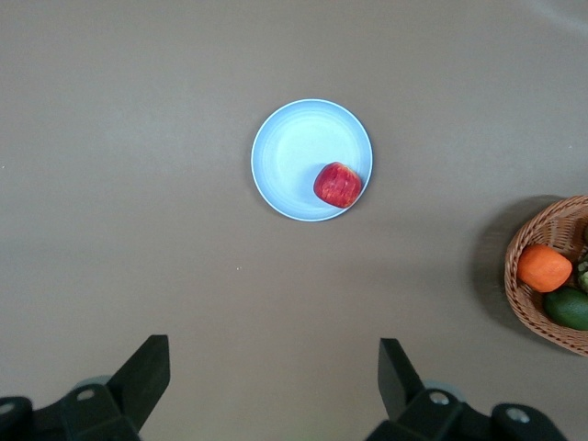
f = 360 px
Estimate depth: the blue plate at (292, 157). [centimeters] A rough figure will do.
around 60cm

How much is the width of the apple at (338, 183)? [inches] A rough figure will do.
around 3in

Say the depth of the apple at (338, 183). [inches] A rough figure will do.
around 22in

